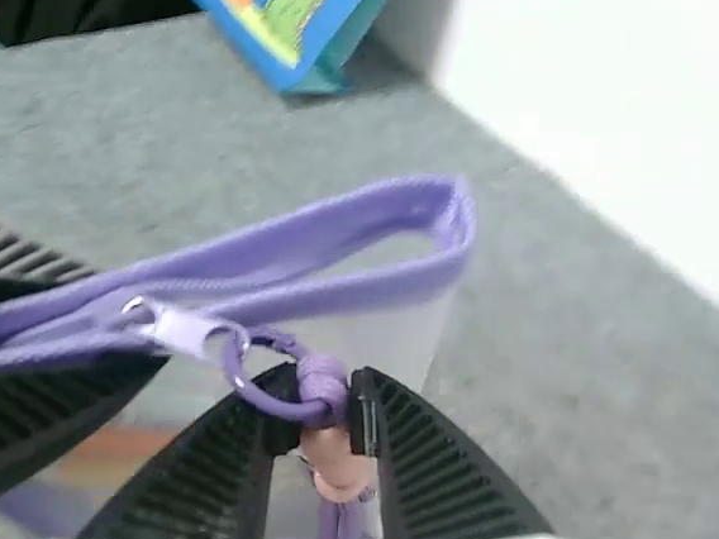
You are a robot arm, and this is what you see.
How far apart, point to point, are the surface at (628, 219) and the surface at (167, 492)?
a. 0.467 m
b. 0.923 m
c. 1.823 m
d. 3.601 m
a
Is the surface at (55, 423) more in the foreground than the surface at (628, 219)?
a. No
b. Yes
b
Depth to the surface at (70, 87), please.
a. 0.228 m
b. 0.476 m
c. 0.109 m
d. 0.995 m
b
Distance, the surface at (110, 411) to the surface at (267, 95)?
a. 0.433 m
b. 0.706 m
a
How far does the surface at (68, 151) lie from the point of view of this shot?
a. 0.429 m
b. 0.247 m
a
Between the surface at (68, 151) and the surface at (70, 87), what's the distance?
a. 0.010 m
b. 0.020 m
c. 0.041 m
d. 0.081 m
d
